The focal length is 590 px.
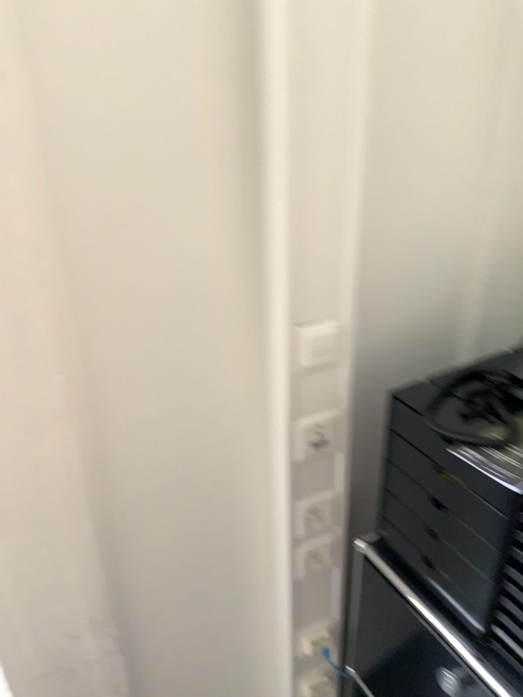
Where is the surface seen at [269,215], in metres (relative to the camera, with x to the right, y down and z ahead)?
(0.01, -0.18, 0.85)

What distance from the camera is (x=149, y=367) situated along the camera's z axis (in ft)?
2.95

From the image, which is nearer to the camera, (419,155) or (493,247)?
(419,155)

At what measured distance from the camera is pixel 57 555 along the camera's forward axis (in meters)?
0.94

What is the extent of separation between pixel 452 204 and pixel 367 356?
30cm

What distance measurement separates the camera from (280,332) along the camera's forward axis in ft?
3.09

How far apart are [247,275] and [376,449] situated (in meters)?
0.48

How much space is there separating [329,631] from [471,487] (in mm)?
568

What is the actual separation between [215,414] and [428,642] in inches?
19.3

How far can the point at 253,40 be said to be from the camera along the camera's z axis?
0.74 m

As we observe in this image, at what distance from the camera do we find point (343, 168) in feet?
2.67

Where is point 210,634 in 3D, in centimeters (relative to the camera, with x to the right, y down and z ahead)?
(-10, 60, 120)

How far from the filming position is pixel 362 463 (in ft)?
3.76

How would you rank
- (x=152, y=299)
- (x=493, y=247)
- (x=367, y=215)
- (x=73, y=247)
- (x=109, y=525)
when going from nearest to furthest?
(x=73, y=247)
(x=152, y=299)
(x=367, y=215)
(x=109, y=525)
(x=493, y=247)

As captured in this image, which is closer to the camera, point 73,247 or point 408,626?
point 73,247

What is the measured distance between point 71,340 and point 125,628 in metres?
0.62

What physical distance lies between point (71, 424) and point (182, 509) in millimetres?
287

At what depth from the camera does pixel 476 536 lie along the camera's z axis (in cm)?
84

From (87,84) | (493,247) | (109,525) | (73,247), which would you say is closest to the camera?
(87,84)

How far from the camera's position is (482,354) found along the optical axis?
3.72ft

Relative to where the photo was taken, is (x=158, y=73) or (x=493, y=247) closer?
(x=158, y=73)

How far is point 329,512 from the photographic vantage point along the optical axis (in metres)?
1.10

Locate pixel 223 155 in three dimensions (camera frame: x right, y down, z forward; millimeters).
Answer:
(-51, -256, 806)
